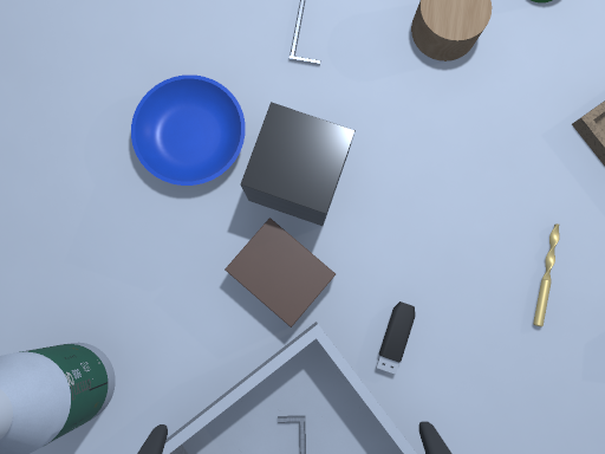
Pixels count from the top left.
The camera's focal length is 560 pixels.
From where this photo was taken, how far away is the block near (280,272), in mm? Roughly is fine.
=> 384 mm
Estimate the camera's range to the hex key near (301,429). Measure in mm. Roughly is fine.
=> 388 mm
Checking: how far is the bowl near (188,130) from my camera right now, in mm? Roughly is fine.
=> 420 mm
